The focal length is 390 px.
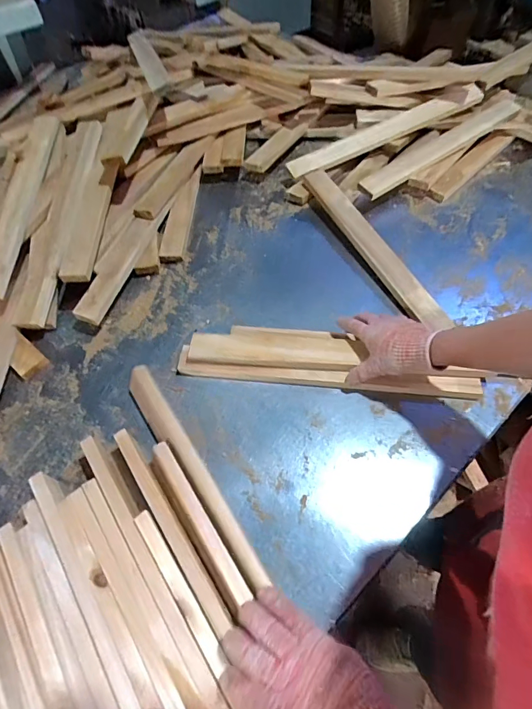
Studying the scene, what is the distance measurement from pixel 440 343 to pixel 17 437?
0.68 meters

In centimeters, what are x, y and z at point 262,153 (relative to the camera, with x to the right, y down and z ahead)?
(-1.1, -60.7, 116.8)

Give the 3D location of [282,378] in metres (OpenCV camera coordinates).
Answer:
(0.029, 0.042, 0.667)

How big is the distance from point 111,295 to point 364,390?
52.1cm

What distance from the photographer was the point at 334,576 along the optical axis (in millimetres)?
506

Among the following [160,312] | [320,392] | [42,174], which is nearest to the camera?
[320,392]

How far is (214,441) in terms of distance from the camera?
0.61 m

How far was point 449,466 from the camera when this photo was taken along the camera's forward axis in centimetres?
57.6

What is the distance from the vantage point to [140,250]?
33.06 inches

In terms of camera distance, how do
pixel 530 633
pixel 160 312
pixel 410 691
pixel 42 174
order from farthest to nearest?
pixel 410 691 → pixel 42 174 → pixel 160 312 → pixel 530 633

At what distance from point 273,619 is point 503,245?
33.55 inches

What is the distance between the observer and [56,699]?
1.349 ft

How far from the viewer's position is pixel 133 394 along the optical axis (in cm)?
64.7

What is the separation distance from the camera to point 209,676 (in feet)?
1.36

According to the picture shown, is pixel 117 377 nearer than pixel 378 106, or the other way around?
pixel 117 377

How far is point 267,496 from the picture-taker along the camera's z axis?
1.842ft

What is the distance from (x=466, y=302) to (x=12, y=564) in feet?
2.79

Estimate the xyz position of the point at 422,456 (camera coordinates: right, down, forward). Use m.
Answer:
(0.240, 0.156, 0.590)

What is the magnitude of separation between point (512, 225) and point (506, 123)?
1.240ft

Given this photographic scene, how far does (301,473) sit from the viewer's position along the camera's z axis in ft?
1.89

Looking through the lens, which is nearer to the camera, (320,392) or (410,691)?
(320,392)

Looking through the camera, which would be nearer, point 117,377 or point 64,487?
point 64,487

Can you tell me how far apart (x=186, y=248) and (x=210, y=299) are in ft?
0.53
